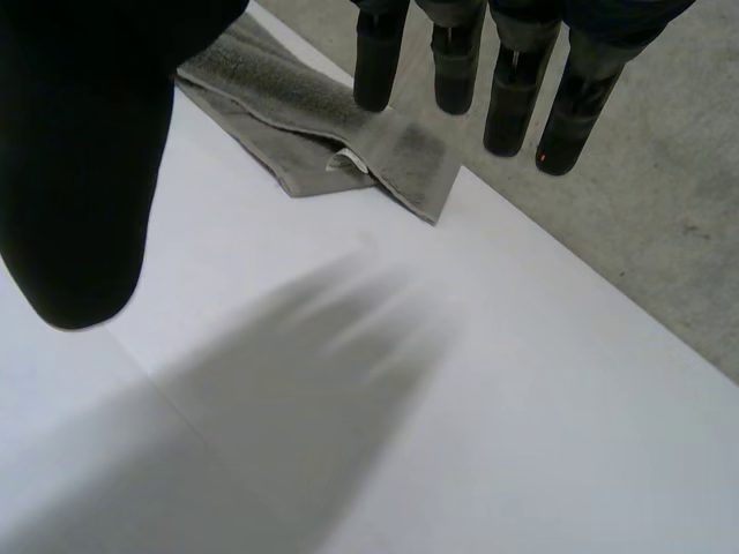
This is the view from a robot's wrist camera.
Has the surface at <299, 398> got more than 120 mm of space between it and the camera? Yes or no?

Yes

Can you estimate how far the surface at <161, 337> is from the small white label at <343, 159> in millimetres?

263

